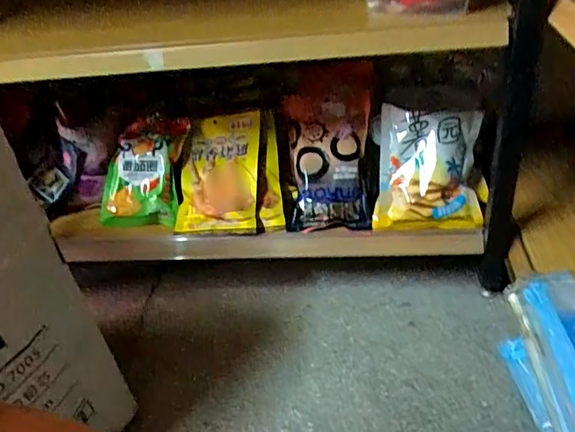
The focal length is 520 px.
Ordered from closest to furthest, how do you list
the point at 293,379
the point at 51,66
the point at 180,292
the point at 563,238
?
the point at 51,66
the point at 293,379
the point at 563,238
the point at 180,292

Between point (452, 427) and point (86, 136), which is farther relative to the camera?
point (86, 136)

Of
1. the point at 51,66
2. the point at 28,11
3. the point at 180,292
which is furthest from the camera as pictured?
the point at 180,292

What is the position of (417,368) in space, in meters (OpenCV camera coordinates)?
(0.200, 0.234, 0.795)

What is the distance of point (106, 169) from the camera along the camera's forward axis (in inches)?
36.93

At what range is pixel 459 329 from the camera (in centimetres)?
84.1

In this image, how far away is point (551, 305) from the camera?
21.17 inches

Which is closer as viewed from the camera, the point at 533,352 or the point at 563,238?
the point at 533,352

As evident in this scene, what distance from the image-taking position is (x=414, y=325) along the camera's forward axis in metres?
0.870

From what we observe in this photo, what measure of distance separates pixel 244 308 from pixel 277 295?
0.067 meters

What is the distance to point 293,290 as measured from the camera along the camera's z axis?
36.52 inches

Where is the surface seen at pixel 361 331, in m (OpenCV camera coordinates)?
(0.122, 0.189, 0.850)

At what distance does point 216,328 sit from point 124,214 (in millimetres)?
267

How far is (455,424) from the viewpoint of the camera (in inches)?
27.88

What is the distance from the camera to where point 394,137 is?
0.866 meters

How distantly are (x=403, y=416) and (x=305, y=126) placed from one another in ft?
1.599

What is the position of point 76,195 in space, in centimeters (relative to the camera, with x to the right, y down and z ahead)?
(-41.4, -3.9, 101.5)

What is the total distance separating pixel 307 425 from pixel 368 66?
1.817 feet

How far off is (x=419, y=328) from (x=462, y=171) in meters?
0.269

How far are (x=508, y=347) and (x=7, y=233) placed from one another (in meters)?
0.627

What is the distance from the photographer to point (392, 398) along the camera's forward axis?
0.750 m

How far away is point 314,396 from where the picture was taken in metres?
0.758
